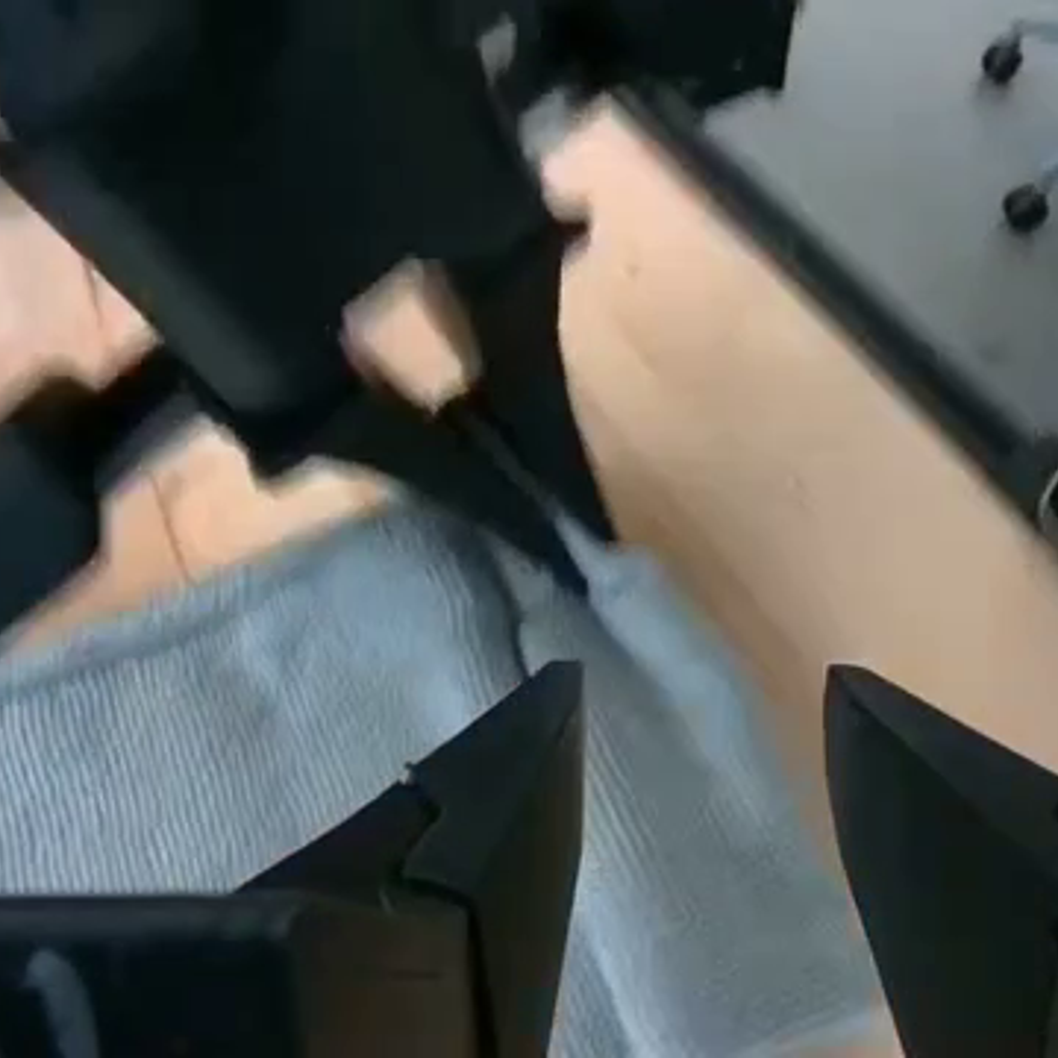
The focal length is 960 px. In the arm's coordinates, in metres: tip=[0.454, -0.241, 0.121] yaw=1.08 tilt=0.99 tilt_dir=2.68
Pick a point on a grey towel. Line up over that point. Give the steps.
Grey towel: at (145, 747)
Where the gripper would land: (695, 934)
Offset right in the picture ≈ -0.124 m
Offset up in the picture ≈ 0.040 m
Picture right, in the arm's axes = (cos(yaw), sin(yaw)) = (cos(1.08), sin(1.08)) = (0.471, 0.882)
Picture up, in the arm's axes = (-sin(yaw), cos(yaw)) = (-0.882, 0.471)
Move = offset right × picture right + offset up × picture up = -0.124 × (0.471, 0.882) + 0.040 × (-0.882, 0.471) = (-0.094, -0.091) m
Goal = tip + move = (0.454, -0.241) + (-0.094, -0.091) = (0.360, -0.332) m
Length of the move = √((-0.094)² + (-0.091)²) = 0.131 m
Lined up to begin with (within 0.02 m)? 0.131 ≥ 0.02, so no
